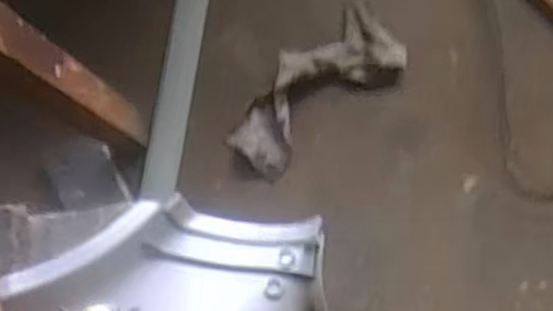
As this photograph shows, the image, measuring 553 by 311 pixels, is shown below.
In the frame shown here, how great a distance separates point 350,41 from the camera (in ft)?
2.818

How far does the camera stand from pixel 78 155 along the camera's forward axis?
0.839 meters

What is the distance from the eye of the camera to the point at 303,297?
0.438 meters

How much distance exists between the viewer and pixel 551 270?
0.845 meters

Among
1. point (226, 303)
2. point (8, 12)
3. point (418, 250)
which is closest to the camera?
point (226, 303)

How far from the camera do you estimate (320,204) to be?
841 millimetres

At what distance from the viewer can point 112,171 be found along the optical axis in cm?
84.5

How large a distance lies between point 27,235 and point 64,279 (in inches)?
1.61

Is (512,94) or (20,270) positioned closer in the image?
(20,270)

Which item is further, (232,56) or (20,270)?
(232,56)

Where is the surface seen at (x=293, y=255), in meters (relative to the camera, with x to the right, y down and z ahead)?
(0.010, 0.058, 0.441)

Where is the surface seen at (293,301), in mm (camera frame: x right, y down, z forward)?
(10, 84, 437)

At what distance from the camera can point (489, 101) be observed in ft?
2.809

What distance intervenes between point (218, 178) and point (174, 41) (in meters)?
0.165

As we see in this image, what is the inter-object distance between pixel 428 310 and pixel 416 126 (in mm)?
206

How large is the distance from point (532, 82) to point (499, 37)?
0.207 feet

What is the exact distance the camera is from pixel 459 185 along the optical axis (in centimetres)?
85.1

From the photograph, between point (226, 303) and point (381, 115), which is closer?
point (226, 303)

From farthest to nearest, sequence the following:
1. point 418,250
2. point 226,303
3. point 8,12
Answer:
point 418,250, point 8,12, point 226,303

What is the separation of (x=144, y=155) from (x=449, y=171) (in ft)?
1.123

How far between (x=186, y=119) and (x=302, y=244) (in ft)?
1.457

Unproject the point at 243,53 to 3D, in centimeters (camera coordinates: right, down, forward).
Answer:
(-3.8, -11.8, 87.9)

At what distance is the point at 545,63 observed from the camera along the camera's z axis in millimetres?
855
